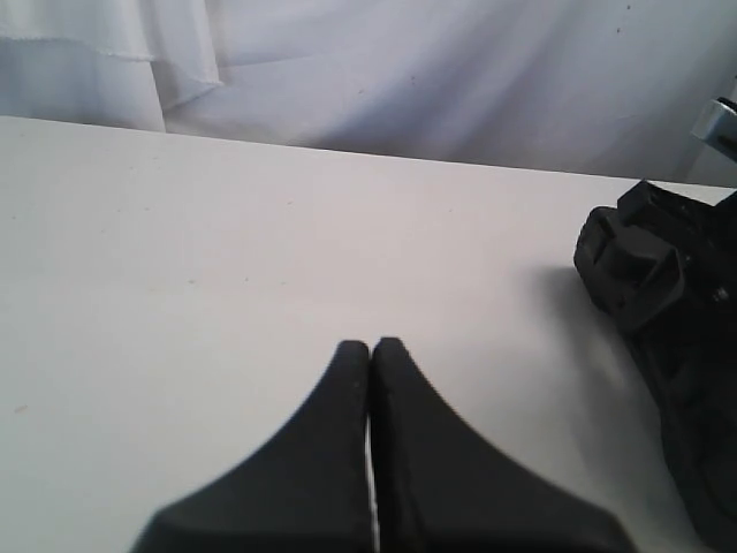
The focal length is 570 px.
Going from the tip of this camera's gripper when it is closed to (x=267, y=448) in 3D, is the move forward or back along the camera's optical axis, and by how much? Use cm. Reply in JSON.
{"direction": "back", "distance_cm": 4.5}

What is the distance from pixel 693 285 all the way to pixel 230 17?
675 millimetres

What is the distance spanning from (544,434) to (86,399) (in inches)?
10.87

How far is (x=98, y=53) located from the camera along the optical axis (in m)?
0.76

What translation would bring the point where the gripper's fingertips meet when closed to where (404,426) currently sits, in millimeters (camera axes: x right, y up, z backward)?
(4, 7, 39)

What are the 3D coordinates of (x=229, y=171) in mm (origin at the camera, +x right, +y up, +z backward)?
(-150, 87, -622)

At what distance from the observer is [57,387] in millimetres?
350

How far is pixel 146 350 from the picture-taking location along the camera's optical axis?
382 mm

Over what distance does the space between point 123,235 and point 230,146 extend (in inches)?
8.59

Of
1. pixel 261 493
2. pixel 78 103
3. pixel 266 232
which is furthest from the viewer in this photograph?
pixel 78 103

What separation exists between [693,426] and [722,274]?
0.09 meters

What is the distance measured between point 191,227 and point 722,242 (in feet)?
1.34

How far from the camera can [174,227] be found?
0.52 metres

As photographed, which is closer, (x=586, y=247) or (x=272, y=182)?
(x=586, y=247)

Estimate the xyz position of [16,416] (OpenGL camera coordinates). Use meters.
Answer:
(-0.201, -0.095, -0.330)

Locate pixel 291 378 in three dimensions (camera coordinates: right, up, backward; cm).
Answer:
(-4.8, -8.3, -36.9)

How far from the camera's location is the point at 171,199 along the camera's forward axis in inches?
21.98

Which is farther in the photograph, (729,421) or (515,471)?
(729,421)

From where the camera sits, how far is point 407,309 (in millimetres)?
439

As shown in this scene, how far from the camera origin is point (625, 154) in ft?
3.02

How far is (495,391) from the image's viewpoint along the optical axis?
0.37m

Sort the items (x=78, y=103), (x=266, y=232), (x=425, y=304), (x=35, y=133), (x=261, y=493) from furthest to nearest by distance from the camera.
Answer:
(x=78, y=103) > (x=35, y=133) > (x=266, y=232) > (x=425, y=304) > (x=261, y=493)

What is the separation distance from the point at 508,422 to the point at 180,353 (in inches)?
8.57

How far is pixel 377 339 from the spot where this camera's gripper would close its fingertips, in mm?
289

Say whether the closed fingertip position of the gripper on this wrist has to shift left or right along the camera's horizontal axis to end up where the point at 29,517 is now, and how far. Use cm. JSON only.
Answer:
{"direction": "left", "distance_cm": 16.6}

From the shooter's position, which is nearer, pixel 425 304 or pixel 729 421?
pixel 729 421

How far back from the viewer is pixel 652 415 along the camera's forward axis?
36.5cm
